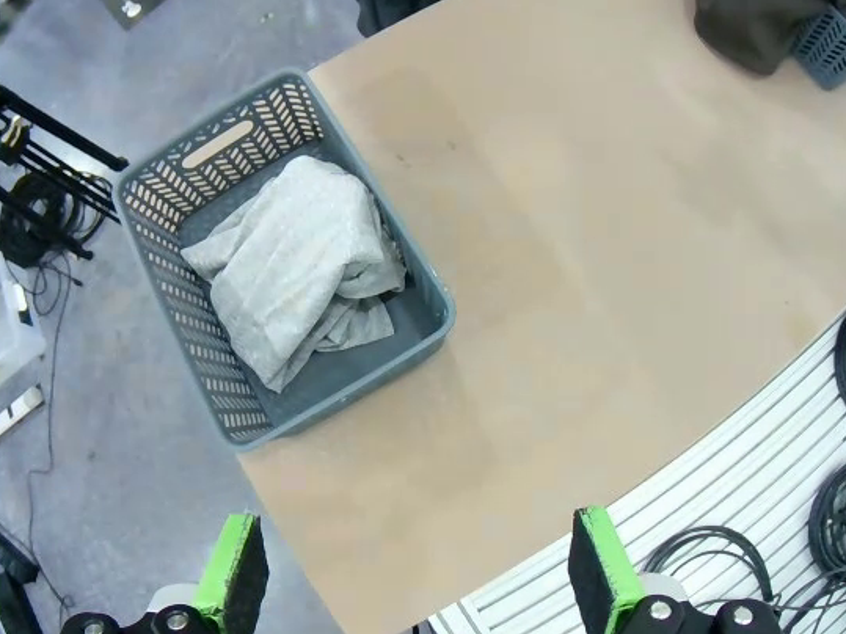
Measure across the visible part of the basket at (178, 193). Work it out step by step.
Physical span ≈ 22.1 cm
Edges: (171, 324), (383, 197)
Span in the image = √((383 - 171)² + (324 - 197)²) = 247 px
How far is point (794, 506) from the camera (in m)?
0.630
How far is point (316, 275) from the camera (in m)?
0.478
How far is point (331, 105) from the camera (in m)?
0.626
